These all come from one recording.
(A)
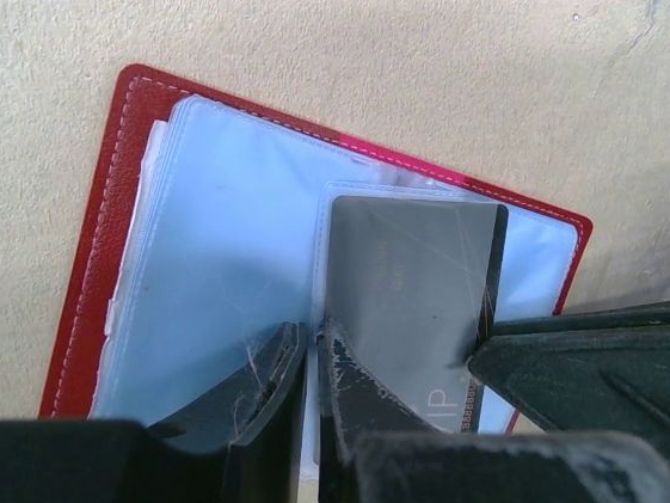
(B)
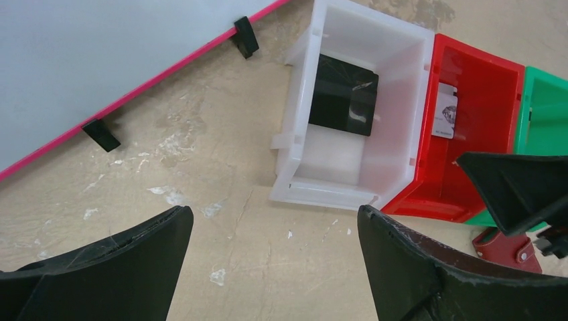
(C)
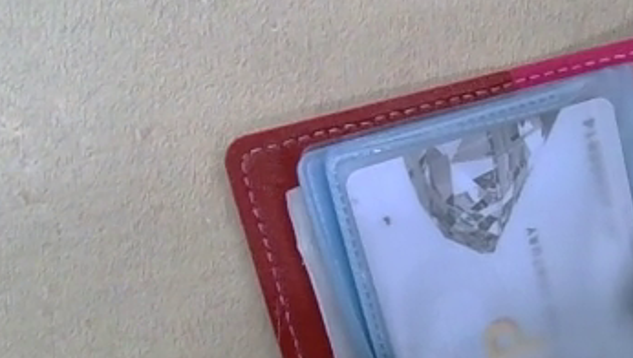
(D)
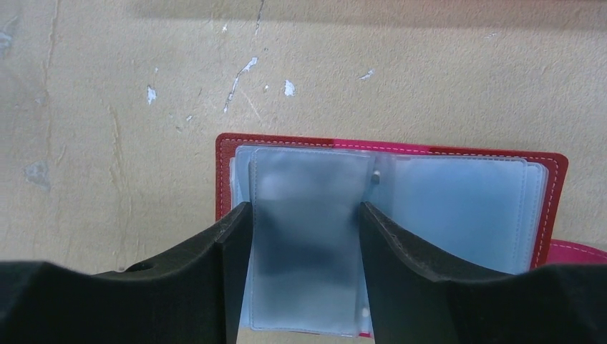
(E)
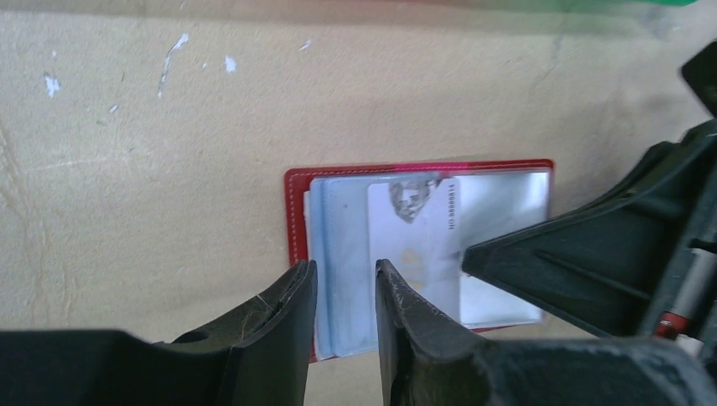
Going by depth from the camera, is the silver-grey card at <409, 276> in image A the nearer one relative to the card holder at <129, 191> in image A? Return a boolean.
False
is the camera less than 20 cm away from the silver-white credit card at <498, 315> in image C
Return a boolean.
True
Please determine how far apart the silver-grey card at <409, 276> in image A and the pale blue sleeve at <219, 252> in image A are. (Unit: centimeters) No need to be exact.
Approximately 6 cm
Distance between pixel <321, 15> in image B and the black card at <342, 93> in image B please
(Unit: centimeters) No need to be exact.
Approximately 10 cm
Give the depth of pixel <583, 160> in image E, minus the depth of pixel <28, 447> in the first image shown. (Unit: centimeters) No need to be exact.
20 cm
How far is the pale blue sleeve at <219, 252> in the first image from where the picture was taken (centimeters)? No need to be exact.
Approximately 14 cm
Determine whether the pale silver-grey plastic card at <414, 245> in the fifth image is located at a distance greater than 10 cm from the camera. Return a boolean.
True
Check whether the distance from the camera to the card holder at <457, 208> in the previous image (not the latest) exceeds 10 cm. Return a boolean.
True
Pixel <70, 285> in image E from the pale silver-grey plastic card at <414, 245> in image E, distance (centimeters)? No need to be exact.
Approximately 17 cm
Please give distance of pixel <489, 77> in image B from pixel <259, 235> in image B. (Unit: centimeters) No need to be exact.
Approximately 31 cm
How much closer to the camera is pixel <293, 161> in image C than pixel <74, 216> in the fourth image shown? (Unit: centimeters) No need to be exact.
2 cm
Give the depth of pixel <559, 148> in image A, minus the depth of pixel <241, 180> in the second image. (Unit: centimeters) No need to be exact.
-12 cm
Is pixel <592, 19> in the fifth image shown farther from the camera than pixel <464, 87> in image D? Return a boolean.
True
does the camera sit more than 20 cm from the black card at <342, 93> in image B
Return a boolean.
True
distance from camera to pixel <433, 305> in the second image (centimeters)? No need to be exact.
Approximately 7 cm
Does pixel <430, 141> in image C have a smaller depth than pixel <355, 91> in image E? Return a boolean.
True
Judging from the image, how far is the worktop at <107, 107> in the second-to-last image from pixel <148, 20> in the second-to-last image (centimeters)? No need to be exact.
Approximately 5 cm
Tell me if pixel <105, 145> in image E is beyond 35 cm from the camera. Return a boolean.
False
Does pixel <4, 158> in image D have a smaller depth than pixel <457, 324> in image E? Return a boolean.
False
